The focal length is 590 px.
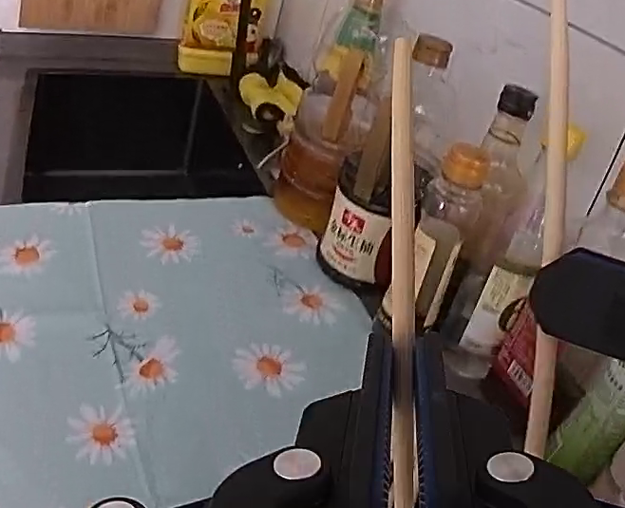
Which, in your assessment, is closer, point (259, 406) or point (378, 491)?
point (378, 491)

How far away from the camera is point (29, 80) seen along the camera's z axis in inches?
33.38

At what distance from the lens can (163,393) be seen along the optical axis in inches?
17.36

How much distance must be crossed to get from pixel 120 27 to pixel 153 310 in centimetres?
65.1

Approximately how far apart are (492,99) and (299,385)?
33.3 cm

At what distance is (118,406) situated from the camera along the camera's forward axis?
0.420m

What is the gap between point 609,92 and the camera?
42.0 cm

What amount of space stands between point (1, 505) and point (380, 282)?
407 mm

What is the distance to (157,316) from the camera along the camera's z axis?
50.7 centimetres

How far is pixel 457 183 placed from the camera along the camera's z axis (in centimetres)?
44.8

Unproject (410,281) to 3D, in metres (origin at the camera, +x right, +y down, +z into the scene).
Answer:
(0.021, 0.006, 0.127)

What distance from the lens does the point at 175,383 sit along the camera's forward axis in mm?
453

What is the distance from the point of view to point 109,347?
466 mm

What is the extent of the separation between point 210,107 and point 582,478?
31.65 inches

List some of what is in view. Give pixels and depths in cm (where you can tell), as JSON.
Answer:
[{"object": "daisy-print cloth", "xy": [73, 330], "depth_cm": 47.0}, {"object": "wooden chopstick", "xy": [403, 177]}, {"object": "black sink", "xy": [121, 139], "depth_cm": 100.0}]

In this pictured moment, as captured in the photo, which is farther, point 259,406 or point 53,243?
point 53,243

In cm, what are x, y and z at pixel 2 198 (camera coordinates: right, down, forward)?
(-35.1, -5.3, 59.2)

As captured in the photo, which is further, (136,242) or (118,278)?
(136,242)
